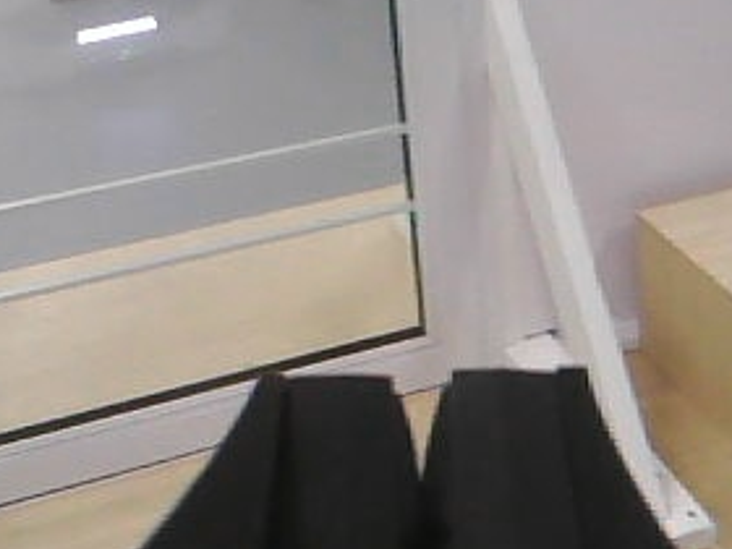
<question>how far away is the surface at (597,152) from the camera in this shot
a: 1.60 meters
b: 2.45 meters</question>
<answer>a</answer>
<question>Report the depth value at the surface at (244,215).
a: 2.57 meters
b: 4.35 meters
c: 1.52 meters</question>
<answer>c</answer>
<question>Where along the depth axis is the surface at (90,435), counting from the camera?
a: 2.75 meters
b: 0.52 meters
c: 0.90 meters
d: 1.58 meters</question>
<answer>d</answer>
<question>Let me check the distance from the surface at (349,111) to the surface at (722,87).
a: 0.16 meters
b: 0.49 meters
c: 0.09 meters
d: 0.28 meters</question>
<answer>b</answer>
